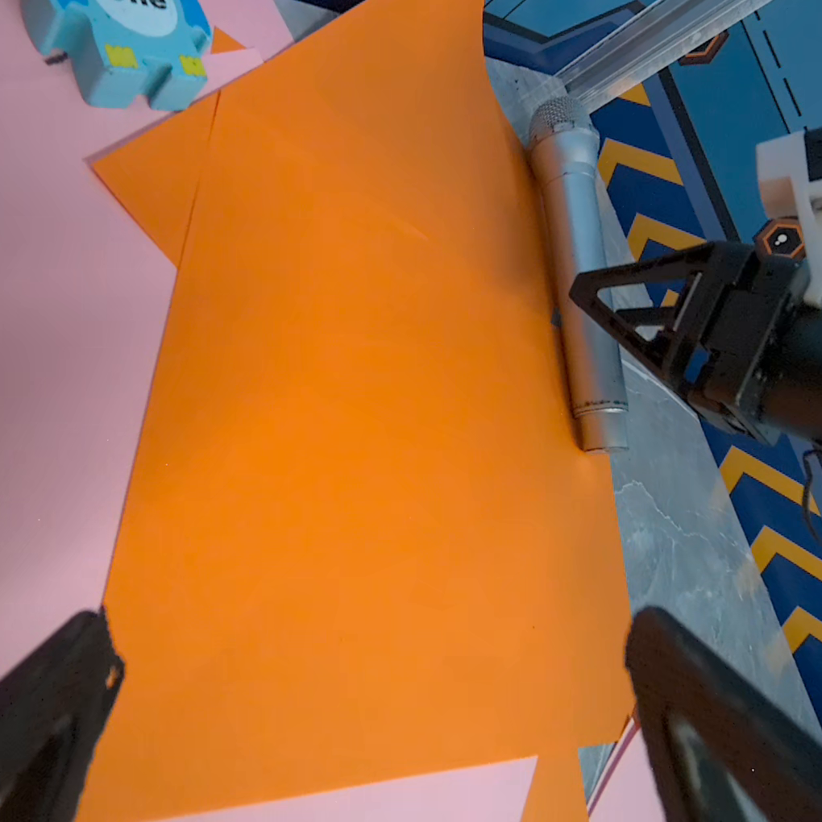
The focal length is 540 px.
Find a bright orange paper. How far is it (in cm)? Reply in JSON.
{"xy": [367, 590], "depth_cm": 18.9}
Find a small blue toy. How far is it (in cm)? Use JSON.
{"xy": [109, 6], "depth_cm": 16.5}
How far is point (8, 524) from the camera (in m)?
0.12
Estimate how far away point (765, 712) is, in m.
0.07
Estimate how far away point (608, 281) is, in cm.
30.0
